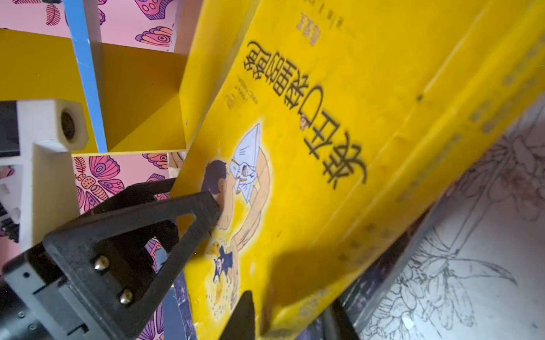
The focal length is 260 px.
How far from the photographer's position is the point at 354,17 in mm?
76

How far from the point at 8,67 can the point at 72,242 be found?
0.44 m

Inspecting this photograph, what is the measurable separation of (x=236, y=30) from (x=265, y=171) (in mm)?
188

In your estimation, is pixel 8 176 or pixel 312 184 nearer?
pixel 312 184

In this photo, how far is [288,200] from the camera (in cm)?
9.9

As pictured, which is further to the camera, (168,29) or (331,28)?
(168,29)

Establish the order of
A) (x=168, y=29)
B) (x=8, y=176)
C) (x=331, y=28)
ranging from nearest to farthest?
(x=331, y=28) < (x=8, y=176) < (x=168, y=29)

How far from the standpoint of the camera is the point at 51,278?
5.58 inches

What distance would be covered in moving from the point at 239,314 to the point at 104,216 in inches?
3.82

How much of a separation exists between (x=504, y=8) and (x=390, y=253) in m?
0.11

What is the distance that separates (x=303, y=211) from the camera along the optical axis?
9.1 cm

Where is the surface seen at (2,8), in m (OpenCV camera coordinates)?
(-0.533, -0.301, 0.527)

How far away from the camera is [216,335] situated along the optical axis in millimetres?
161

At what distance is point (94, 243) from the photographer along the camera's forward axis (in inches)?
5.38

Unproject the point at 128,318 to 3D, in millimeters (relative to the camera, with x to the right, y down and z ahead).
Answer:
(-74, 71, 141)

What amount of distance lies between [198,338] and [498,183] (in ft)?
0.64

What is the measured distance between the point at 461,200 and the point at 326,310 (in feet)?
0.22

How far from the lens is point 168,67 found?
511 mm

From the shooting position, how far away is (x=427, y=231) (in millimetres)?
112

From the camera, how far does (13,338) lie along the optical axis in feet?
0.53

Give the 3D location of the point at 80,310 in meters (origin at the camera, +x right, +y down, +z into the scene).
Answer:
(-0.095, 0.065, 0.137)

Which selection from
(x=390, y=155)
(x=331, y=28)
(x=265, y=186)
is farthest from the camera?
(x=265, y=186)

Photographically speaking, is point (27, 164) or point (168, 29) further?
point (168, 29)
